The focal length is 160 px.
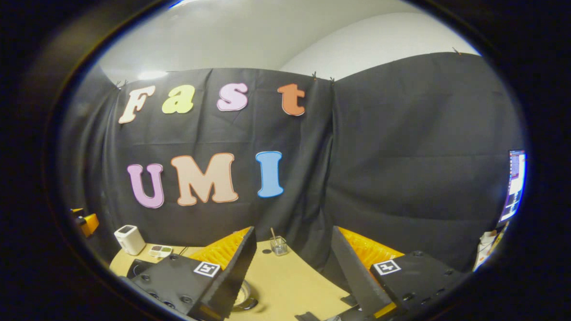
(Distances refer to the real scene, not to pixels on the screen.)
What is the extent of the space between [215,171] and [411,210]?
3.376ft

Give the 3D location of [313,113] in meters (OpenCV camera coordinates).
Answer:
(0.191, -0.373, 1.028)

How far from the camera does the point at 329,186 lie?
40.65 inches

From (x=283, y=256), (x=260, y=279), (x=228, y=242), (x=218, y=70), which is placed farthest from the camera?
(x=218, y=70)

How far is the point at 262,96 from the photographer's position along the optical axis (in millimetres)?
930

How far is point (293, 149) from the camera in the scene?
39.36 inches

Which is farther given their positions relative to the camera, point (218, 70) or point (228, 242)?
point (218, 70)

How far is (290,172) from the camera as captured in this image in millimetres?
994

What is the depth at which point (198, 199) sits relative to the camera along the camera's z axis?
75.9cm

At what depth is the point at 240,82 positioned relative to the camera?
2.910ft

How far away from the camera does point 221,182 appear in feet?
2.677

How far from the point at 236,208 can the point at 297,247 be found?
23.22 inches

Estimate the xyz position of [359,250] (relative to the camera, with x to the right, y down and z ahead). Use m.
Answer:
(0.058, 0.081, 0.091)

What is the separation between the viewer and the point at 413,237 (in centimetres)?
44.3

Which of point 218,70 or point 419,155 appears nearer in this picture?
point 419,155

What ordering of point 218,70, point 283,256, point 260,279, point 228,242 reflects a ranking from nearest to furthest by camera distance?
point 228,242 < point 260,279 < point 283,256 < point 218,70

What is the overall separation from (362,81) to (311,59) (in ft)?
3.799

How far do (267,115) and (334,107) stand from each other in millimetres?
501

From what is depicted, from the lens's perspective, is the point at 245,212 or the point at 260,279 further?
the point at 245,212

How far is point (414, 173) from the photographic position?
1.668 ft

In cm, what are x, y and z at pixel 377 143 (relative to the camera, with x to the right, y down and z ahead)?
(48.3, -10.9, 71.2)

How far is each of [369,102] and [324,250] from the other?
1276mm

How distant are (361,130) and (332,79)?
0.641m
